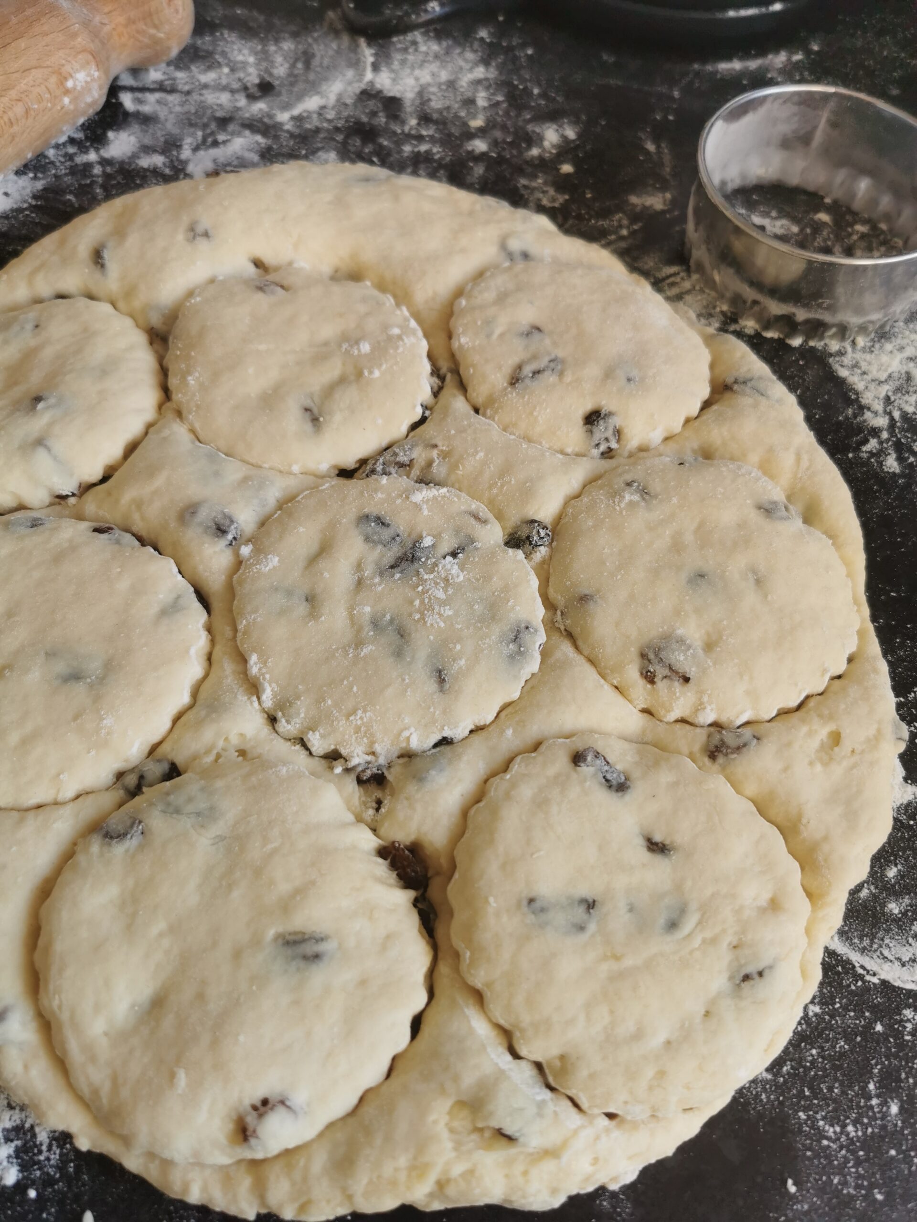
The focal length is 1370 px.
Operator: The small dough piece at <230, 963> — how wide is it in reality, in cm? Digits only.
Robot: 6.3
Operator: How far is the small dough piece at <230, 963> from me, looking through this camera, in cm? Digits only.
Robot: 21.1
